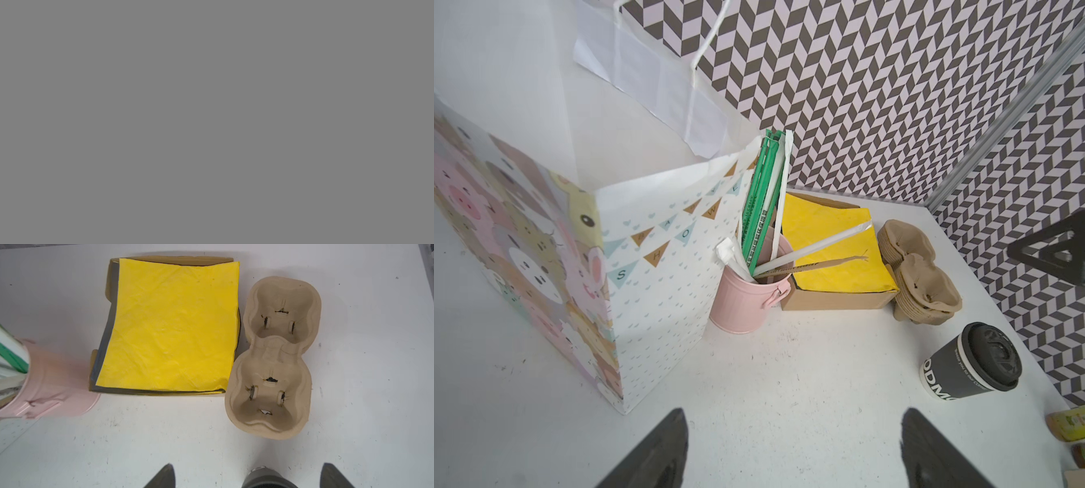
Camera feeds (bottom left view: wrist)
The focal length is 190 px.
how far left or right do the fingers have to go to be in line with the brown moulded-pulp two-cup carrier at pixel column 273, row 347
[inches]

Right: 1.9 in

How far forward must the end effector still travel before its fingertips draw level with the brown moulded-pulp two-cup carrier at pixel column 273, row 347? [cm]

~18.4 cm

